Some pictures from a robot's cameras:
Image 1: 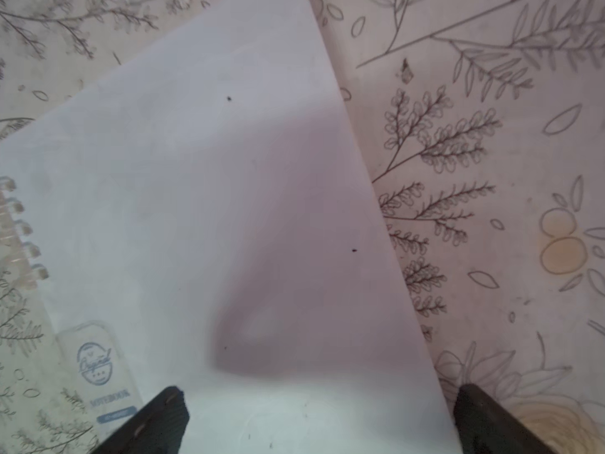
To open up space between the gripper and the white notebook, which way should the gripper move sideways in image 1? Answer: right
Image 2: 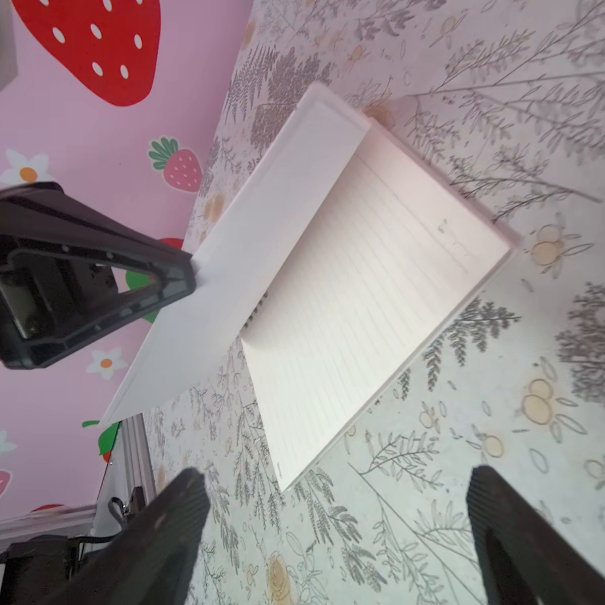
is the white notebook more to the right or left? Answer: right
